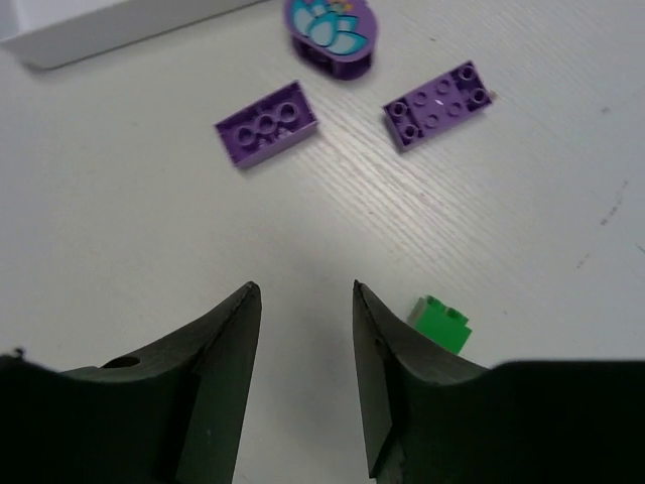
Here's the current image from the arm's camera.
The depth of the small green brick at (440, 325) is 9.6 in.
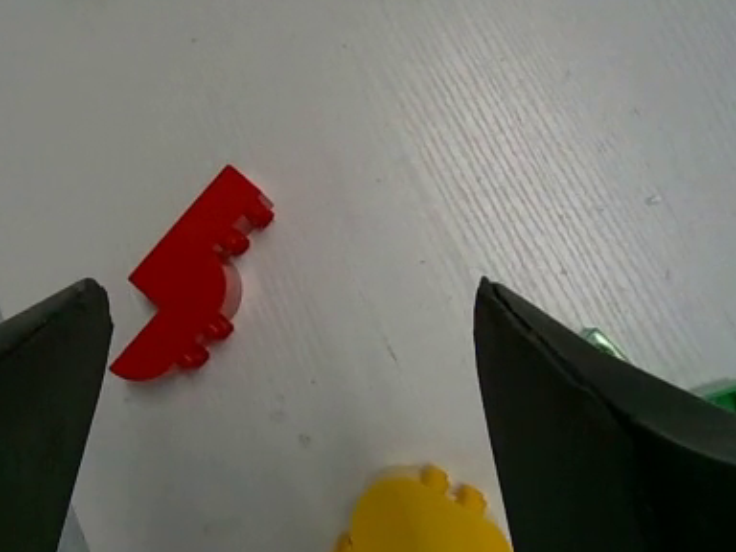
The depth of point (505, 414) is 5.1 in.
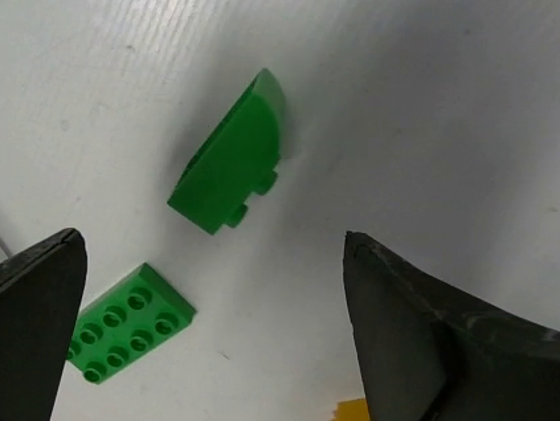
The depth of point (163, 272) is 8.6 in.
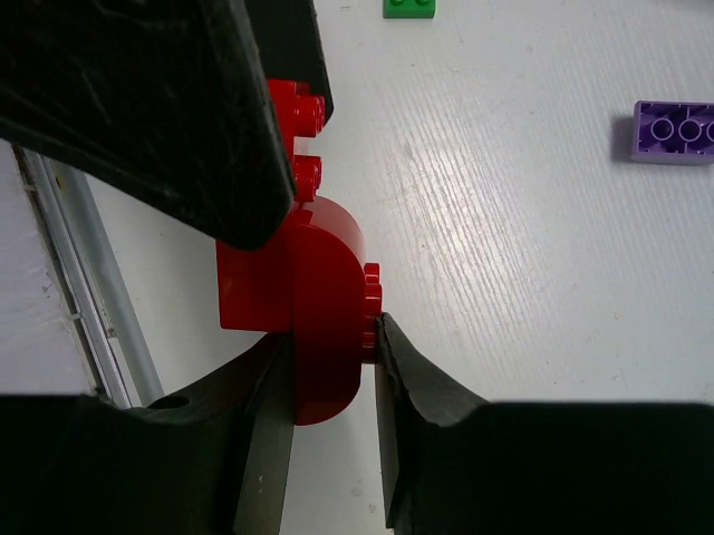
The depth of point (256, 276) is 4.5 in.
